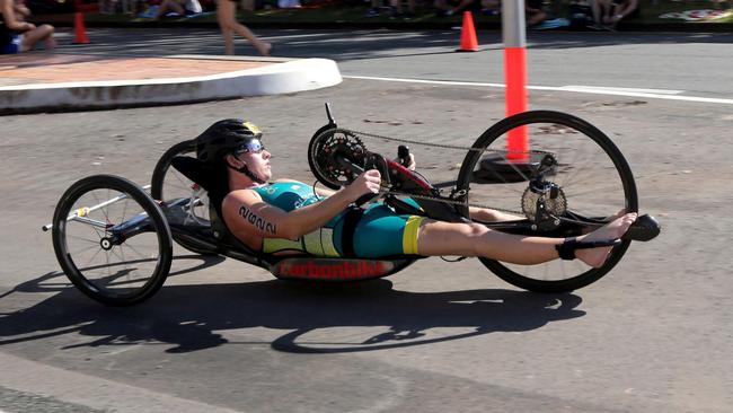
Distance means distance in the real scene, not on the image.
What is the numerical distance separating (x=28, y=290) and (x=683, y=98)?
6.92m

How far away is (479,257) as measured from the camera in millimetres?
5578

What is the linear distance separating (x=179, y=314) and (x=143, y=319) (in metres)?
0.17

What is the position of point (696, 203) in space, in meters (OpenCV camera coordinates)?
(1.95, -0.02, 7.26)

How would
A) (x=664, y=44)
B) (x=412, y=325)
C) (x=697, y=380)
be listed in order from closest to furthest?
(x=697, y=380) → (x=412, y=325) → (x=664, y=44)

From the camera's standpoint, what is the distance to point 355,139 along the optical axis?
5996mm

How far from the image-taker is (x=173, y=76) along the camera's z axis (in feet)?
41.5

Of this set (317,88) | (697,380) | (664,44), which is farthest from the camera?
(664,44)

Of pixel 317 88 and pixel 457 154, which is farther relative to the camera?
pixel 317 88

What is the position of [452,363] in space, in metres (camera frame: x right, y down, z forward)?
(0.34, 0.62, 4.84)

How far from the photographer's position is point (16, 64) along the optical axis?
14.5 m

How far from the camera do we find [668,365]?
469 cm

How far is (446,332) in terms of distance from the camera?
205 inches

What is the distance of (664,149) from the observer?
894cm

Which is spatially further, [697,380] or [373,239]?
[373,239]

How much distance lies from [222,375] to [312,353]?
40cm

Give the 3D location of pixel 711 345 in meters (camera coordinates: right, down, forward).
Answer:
(1.36, 0.55, 4.87)

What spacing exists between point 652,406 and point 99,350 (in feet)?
7.67

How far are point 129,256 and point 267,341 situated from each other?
5.16ft

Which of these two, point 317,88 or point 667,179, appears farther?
point 317,88

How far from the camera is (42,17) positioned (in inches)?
1089

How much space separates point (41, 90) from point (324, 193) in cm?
644

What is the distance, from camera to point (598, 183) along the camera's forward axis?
21.3ft
